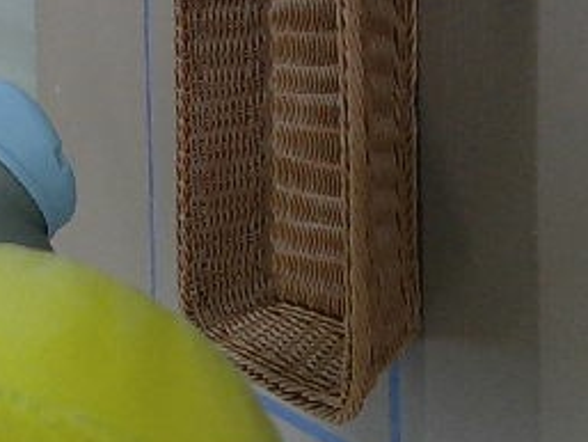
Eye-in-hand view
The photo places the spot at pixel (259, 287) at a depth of 78cm.
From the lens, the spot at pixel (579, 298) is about 54cm away.
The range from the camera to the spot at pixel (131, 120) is 105cm.
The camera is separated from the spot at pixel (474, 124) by 59cm.
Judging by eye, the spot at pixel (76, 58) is 120cm from the camera.
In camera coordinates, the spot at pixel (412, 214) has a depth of 64cm.
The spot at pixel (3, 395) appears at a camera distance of 10cm.
